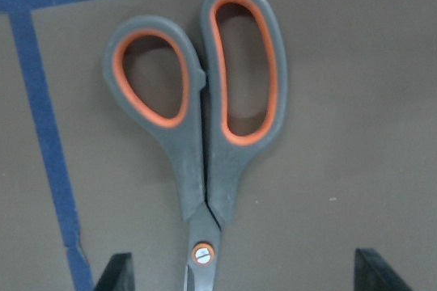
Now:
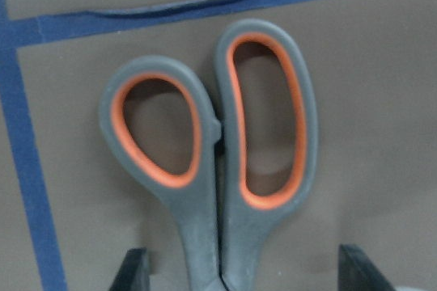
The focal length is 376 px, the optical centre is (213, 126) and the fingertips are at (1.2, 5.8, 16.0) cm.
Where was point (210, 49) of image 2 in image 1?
[196, 9]
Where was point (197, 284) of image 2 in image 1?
[186, 208]
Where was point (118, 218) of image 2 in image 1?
[120, 154]
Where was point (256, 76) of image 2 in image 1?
[236, 33]
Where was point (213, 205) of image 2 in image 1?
[199, 142]
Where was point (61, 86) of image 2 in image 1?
[69, 43]
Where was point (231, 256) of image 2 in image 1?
[215, 184]
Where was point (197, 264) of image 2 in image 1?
[186, 192]
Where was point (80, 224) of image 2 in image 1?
[87, 160]
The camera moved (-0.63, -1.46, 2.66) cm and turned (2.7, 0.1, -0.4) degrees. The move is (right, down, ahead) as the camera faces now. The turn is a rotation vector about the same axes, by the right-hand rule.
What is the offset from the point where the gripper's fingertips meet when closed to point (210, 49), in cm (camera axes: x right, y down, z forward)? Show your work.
Match in image 1: (196, 9)
Lens distortion: small
Without the rotation = (196, 9) rotated by (-2.7, -0.1, 0.4) degrees = (196, 28)
Disparity in y = 28 − 49 = -21 px
Pixels from centre = 28 − 126 = -98 px
Depth = (focal length × move down − pixels from centre × move ahead) / disparity = (376 × (-1.46) − (-98) × 2.66) / (-21) = (-548.96 − (-260.68)) / (-21) = -288.28 / (-21) = 13.7 cm
Right of the camera = (x − centre x) × depth / focal length = (210 − 213) × 13.7 / 376 = -0.1 cm
Down from the camera = (y − centre y) × depth / focal length = (49 − 126) × 13.7 / 376 = -2.8 cm
Offset = (right, down, depth) − fingertips = (-0.1, -2.8, 13.7) − (1.2, 5.8, 16.0) = (-1.3, -8.6, -2.3) cm
Between the fingers? no
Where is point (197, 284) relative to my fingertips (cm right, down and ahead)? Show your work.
Match in image 1: (186, 208)
Lens distortion: small
Without the rotation = (186, 208) rotated by (-2.7, -0.1, 0.4) degrees = (184, 227)
Disparity in y = 227 − 284 = -57 px
Pixels from centre = 227 − 126 = 101 px
Depth = (focal length × move down − pixels from centre × move ahead) / disparity = (376 × (-1.46) − 101 × 2.66) / (-57) = (-548.96 − 268.66) / (-57) = -817.62 / (-57) = 14.3 cm
Right of the camera = (x − centre x) × depth / focal length = (197 − 213) × 14.3 / 376 = -0.6 cm
Down from the camera = (y − centre y) × depth / focal length = (284 − 126) × 14.3 / 376 = 6.0 cm
Offset = (right, down, depth) − fingertips = (-0.6, 6.0, 14.3) − (1.2, 5.8, 16.0) = (-1.8, 0.2, -1.7) cm
Between the fingers? yes
